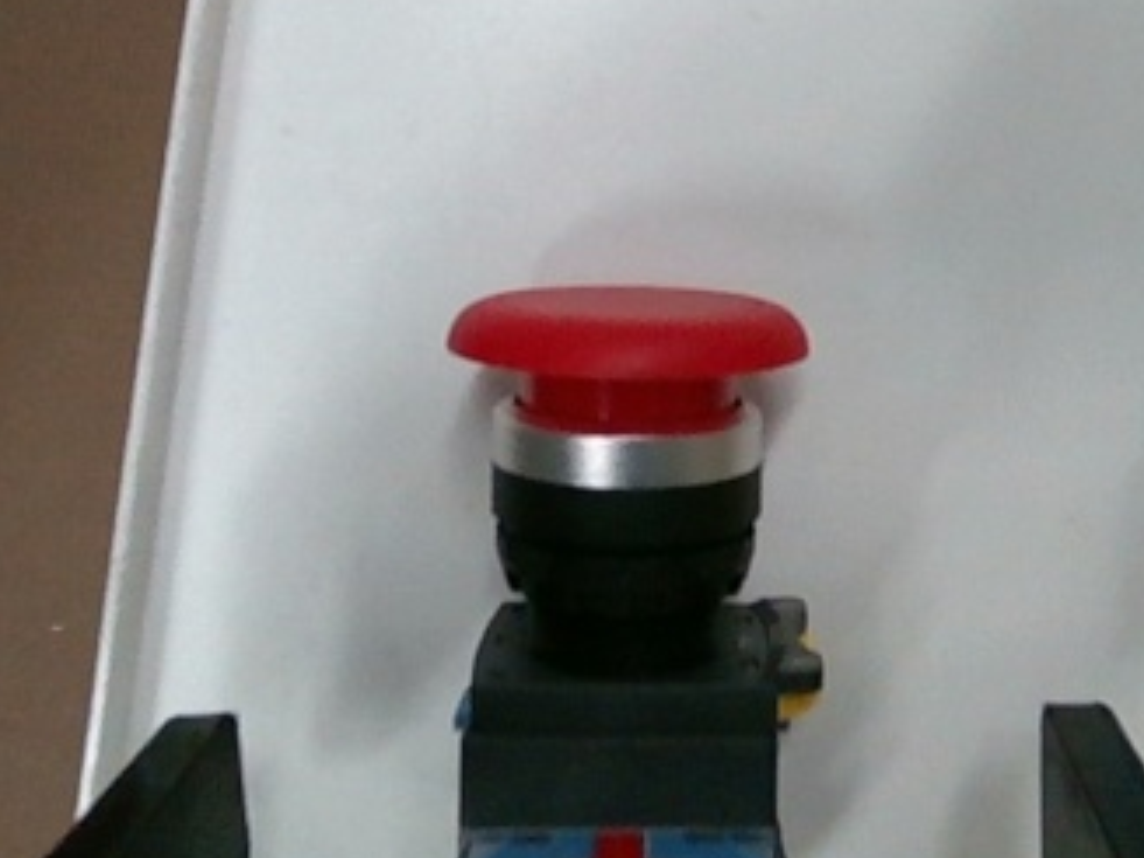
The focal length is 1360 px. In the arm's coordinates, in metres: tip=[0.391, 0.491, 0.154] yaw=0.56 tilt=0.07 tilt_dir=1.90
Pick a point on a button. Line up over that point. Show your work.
Button: at (624, 635)
Where the gripper would land: (642, 733)
Offset right in the image ≈ -0.001 m
Offset up in the image ≈ 0.022 m
Image right, in the arm's axes = (cos(yaw), sin(yaw)) = (cos(0.56), sin(0.56)) = (0.847, 0.531)
Image up, in the arm's axes = (-sin(yaw), cos(yaw)) = (-0.531, 0.847)
Move = offset right × image right + offset up × image up = -0.001 × (0.847, 0.531) + 0.022 × (-0.531, 0.847) = (-0.013, 0.018) m
Target = tip + move = (0.391, 0.491) + (-0.013, 0.018) = (0.378, 0.509) m
Distance to move = √((-0.013)² + 0.018²) = 0.022 m
Lined up to begin with (within 0.02 m)? 0.022 ≥ 0.02, so no
